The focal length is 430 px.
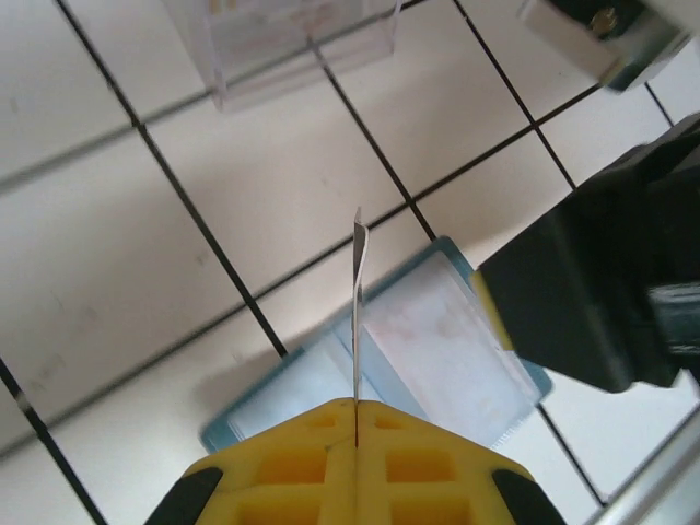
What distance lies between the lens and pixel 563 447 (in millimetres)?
237

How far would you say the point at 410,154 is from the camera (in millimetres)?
239

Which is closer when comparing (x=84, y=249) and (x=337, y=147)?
(x=84, y=249)

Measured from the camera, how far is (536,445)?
0.762 ft

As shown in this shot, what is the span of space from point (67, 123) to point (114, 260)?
0.068 m

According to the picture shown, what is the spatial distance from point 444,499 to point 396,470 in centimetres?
1.5

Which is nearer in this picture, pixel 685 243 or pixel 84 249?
pixel 685 243

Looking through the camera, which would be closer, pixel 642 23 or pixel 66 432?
pixel 642 23

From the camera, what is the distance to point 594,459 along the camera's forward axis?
0.240 meters

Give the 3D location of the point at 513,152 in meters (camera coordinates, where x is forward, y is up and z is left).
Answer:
(0.257, 0.067, -0.099)

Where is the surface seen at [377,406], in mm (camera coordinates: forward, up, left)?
(85, -28, -6)

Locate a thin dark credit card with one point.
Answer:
[356,317]

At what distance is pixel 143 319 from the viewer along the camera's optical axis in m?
0.194

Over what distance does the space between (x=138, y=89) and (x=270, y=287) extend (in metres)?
0.115

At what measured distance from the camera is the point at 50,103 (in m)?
0.197

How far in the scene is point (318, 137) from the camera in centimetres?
22.7

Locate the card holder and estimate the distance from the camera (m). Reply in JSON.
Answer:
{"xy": [438, 350], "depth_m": 0.220}

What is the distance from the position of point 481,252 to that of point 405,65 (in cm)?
11.5

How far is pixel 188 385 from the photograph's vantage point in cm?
19.4
